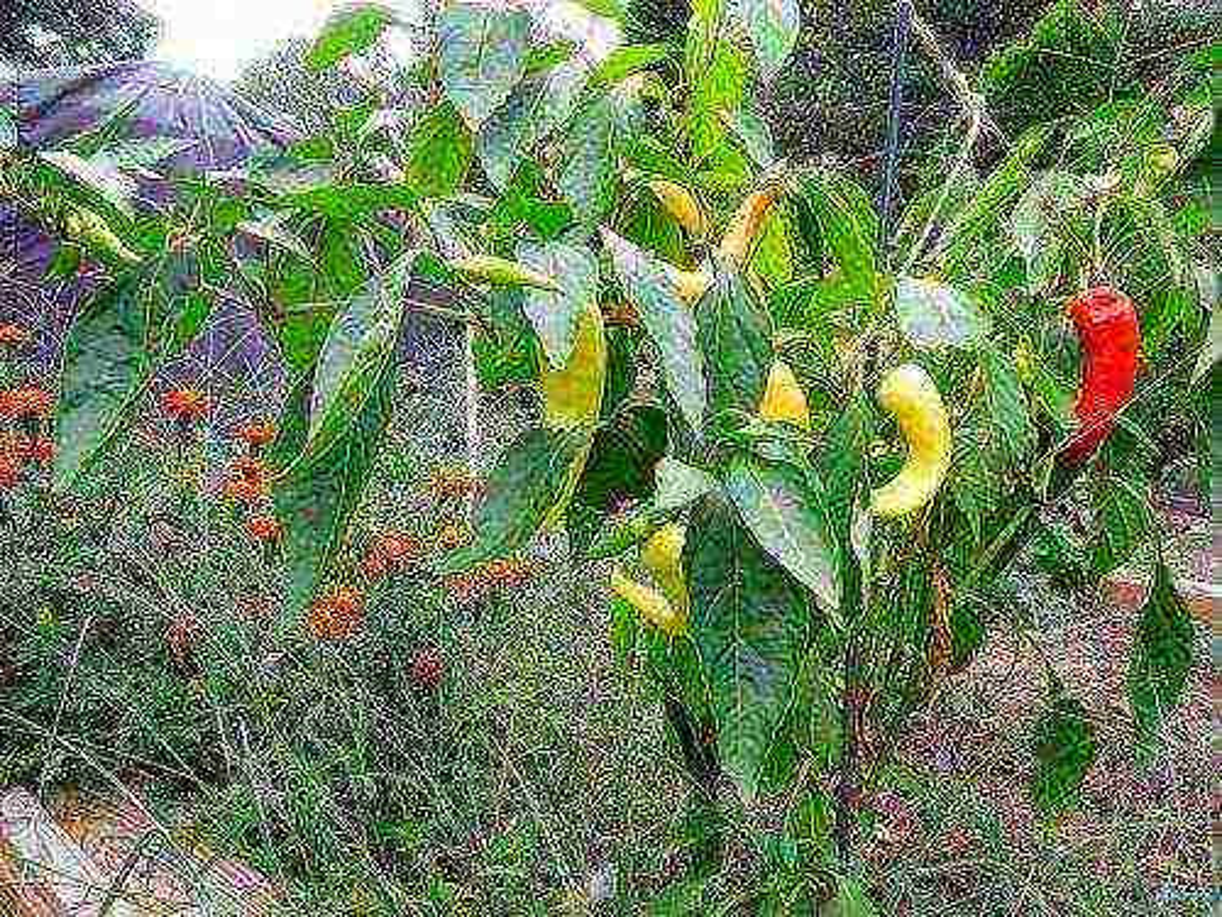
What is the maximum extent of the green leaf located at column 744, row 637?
approx. 145 mm
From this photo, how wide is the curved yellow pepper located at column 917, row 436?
approx. 25 mm
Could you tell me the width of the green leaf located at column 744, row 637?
approx. 54 mm
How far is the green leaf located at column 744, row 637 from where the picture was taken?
approx. 1096 mm
